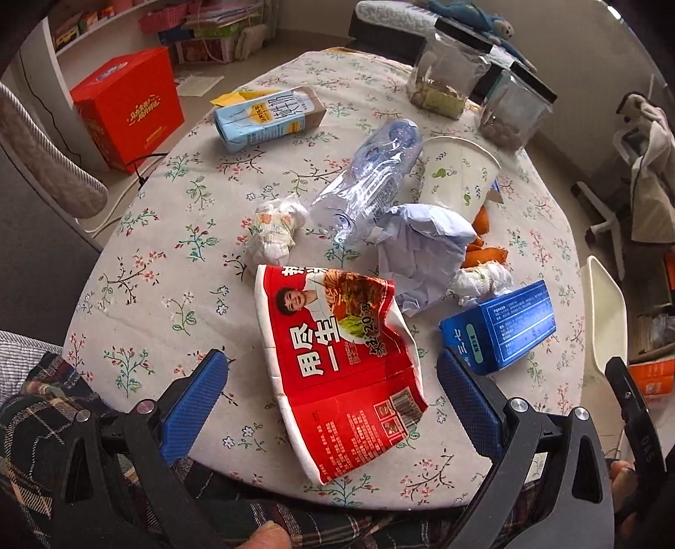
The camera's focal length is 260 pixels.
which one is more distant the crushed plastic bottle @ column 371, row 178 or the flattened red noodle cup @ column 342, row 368 crushed plastic bottle
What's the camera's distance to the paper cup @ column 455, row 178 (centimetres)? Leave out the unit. 19.9
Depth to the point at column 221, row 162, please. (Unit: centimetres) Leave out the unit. 24.0
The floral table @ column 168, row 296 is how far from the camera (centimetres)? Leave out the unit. 18.5
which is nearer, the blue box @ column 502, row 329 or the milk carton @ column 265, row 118 blue box
